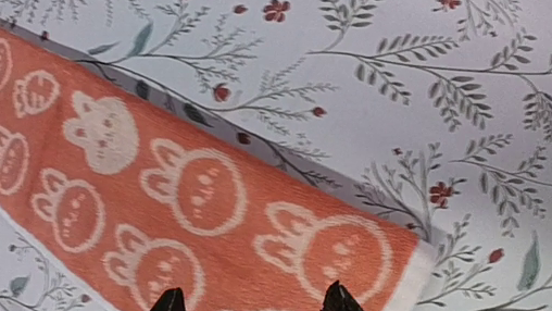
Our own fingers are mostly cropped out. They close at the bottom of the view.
Query: The orange towel near [145, 203], relative to the gripper: left side or right side?
Result: left
Query: How much farther forward along the gripper's pointing direction is the orange towel near [145, 203] than the fingertips?
Result: 4.1 in
